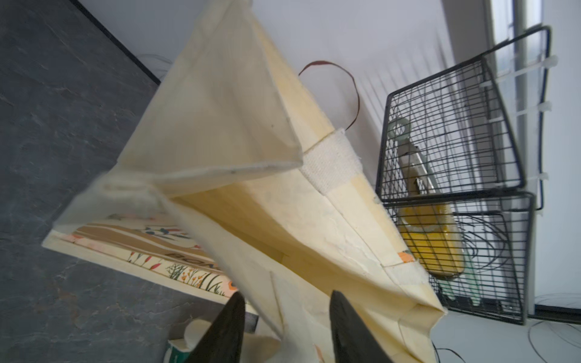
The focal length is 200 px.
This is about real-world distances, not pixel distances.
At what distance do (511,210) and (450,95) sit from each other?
22.1cm

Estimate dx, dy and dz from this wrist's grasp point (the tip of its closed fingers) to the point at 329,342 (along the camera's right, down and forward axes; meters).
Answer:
(0.026, 0.043, 0.033)

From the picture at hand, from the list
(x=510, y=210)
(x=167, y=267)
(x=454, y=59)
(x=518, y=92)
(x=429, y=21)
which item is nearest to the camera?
(x=518, y=92)

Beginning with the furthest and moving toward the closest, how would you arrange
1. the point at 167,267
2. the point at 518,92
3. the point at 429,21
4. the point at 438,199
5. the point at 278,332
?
the point at 167,267
the point at 429,21
the point at 518,92
the point at 438,199
the point at 278,332

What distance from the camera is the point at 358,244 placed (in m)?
0.167

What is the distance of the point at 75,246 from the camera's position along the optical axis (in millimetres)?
233

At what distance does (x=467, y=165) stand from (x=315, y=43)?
10.66 inches

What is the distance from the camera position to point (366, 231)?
168mm

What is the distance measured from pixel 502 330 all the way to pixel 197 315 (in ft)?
2.809

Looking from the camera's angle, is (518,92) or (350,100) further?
(350,100)

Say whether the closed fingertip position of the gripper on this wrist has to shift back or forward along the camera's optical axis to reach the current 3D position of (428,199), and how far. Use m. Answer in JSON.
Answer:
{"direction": "forward", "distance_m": 0.065}

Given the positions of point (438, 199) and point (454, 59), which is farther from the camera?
point (454, 59)

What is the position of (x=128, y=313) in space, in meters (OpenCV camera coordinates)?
(-0.204, 0.155, 0.259)

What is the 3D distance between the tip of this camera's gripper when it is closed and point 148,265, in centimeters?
25.9

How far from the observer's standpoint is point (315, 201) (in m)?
0.131

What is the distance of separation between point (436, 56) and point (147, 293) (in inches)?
18.38

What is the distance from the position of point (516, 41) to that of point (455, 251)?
183 mm

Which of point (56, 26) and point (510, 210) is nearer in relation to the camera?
point (56, 26)

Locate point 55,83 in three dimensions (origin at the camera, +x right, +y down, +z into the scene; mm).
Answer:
(-286, -116, 249)

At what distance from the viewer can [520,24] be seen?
174 millimetres

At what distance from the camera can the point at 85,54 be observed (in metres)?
0.277

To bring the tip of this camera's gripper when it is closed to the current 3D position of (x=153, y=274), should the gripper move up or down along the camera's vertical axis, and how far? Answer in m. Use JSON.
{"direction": "down", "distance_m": 0.066}

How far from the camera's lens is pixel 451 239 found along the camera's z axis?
18.8cm

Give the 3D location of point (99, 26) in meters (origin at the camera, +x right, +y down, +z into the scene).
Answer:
(-0.276, -0.216, 0.296)

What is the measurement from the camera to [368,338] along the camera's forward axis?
66 millimetres

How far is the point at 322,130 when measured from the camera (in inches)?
4.23

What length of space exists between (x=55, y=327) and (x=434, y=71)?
0.512 meters
